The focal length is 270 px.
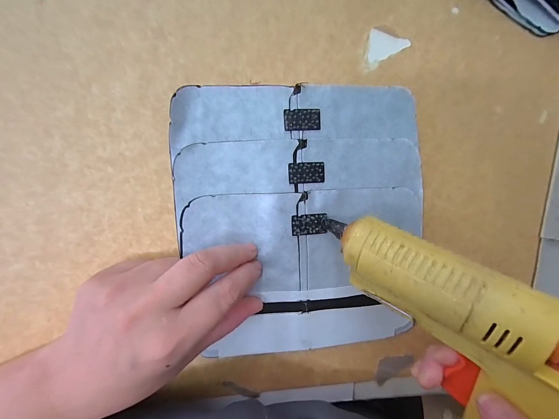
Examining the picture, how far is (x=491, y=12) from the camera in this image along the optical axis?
228 millimetres

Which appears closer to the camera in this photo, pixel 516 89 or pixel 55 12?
pixel 55 12

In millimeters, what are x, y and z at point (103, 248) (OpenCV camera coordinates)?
(-128, 28, 198)

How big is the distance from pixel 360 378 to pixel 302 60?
27.2 centimetres

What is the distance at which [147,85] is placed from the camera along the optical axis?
0.629ft

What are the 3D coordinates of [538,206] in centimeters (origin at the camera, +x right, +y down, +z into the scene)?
(23.7, -0.3, 24.8)

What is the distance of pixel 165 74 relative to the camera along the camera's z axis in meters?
0.191

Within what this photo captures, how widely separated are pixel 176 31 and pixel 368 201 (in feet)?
0.623

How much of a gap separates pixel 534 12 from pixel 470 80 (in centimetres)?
7.2

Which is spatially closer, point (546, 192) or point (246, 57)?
point (246, 57)

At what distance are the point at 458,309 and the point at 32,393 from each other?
24.1 centimetres

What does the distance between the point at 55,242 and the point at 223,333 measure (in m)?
0.135

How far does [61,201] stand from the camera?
18.9 centimetres

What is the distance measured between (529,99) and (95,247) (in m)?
0.377

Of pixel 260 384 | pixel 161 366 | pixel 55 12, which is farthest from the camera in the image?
pixel 260 384

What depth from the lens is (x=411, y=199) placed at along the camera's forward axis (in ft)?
0.749

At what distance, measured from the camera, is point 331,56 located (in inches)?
8.31

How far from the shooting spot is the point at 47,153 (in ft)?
0.615

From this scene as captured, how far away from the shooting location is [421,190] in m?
0.229

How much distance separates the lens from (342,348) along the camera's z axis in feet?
0.774

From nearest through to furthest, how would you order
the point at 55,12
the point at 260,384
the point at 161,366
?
1. the point at 161,366
2. the point at 55,12
3. the point at 260,384

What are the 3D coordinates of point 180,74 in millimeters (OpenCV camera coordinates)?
(-71, -96, 193)

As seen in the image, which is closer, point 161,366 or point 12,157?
point 161,366
